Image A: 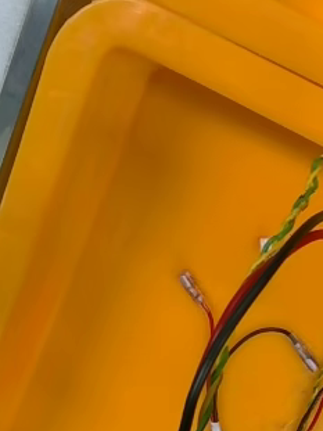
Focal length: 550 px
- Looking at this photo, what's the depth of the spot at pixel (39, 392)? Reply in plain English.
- From where the picture was taken, the spot at pixel (39, 392) is about 30.1 centimeters away.
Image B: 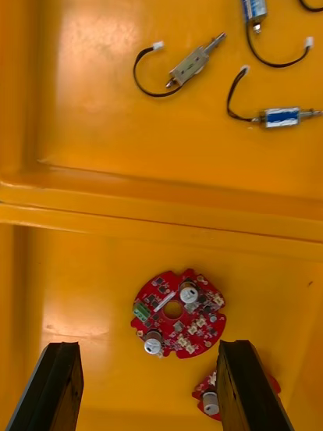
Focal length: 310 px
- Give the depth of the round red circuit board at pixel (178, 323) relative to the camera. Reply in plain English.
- The camera's distance to the round red circuit board at pixel (178, 323) comes out to 30.7 centimeters.
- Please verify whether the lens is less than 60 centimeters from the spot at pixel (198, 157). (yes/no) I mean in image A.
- Yes.
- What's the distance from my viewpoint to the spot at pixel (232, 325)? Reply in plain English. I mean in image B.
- The depth of the spot at pixel (232, 325) is 32.4 centimeters.
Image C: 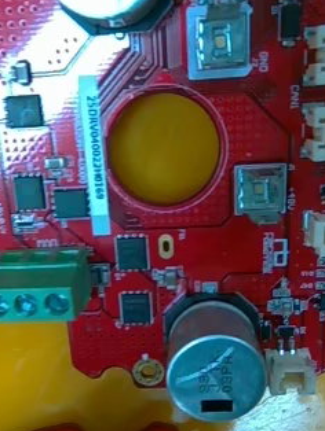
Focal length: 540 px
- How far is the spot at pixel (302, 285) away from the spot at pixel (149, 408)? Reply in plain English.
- distance from the spot at pixel (302, 285) to the spot at pixel (149, 408) is roughly 4.2 centimeters
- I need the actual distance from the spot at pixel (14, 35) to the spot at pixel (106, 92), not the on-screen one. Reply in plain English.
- Measured point to point, the spot at pixel (14, 35) and the spot at pixel (106, 92) are 1.7 centimeters apart.
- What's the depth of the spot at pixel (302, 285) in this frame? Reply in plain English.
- The spot at pixel (302, 285) lies at roughly 9.7 centimeters from the camera.
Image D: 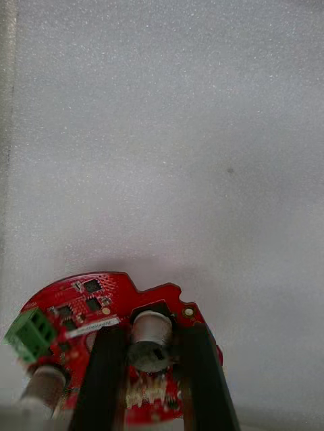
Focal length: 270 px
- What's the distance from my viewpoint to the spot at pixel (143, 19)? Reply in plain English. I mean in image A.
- By my estimate, the spot at pixel (143, 19) is 17.6 centimeters from the camera.
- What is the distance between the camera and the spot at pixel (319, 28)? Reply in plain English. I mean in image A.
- By my estimate, the spot at pixel (319, 28) is 16.7 centimeters from the camera.
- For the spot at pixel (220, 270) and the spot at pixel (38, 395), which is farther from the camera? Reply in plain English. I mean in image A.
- Comparing the spot at pixel (38, 395) and the spot at pixel (220, 270), the more distant object is the spot at pixel (38, 395).
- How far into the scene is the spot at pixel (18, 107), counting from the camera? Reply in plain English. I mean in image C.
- The camera sees the spot at pixel (18, 107) at a depth of 9.1 centimeters.
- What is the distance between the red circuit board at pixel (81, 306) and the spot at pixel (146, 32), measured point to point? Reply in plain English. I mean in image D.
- The red circuit board at pixel (81, 306) and the spot at pixel (146, 32) sit about 11.3 centimeters from each other.
